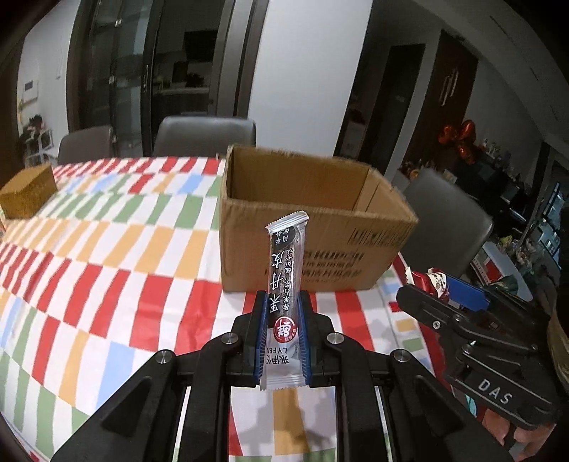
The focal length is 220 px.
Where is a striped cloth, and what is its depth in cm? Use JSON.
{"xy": [109, 278], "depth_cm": 25.4}
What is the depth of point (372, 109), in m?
2.72
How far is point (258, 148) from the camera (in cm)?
29.2
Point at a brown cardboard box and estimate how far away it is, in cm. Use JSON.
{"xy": [360, 220], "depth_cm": 21.3}
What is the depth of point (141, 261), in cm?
29.3
